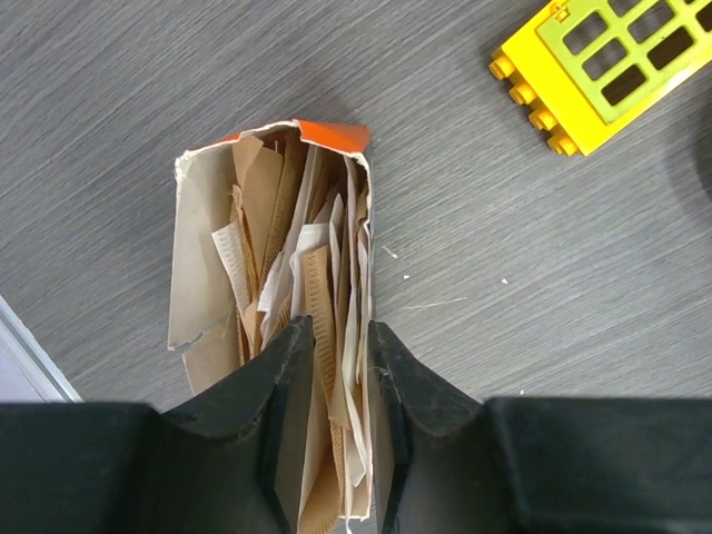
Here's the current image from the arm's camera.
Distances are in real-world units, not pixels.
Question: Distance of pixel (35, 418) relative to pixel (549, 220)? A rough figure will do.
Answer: Approximately 11 in.

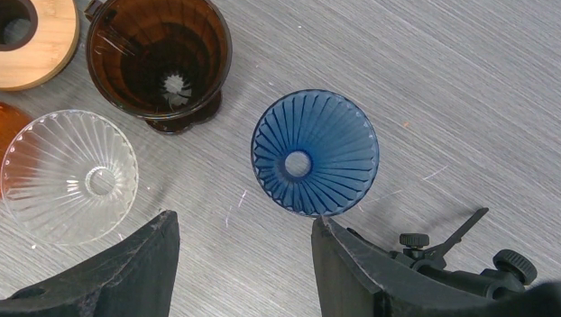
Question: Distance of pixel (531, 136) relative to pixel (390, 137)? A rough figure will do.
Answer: Approximately 6 in.

